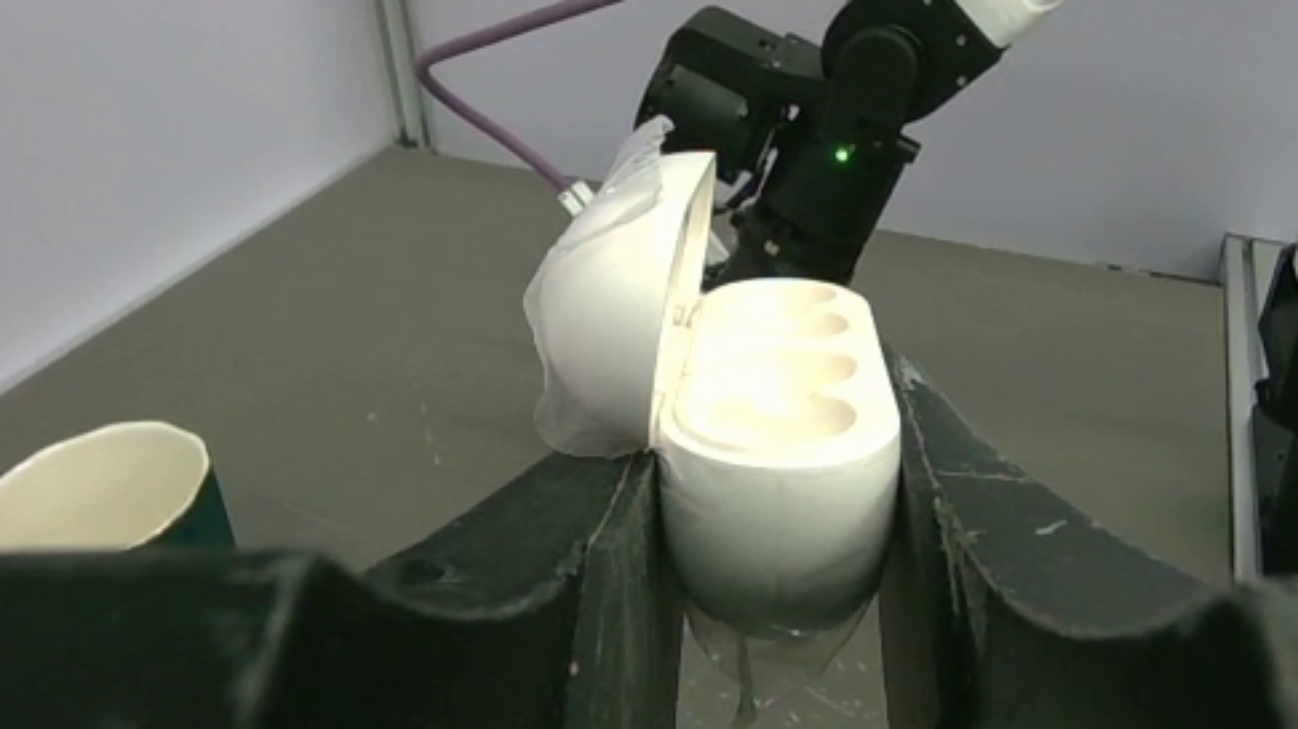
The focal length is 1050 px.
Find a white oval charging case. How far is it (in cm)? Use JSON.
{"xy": [751, 380], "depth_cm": 11.2}
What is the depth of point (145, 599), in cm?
3.3
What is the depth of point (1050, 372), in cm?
65.4
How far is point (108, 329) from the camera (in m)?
0.690
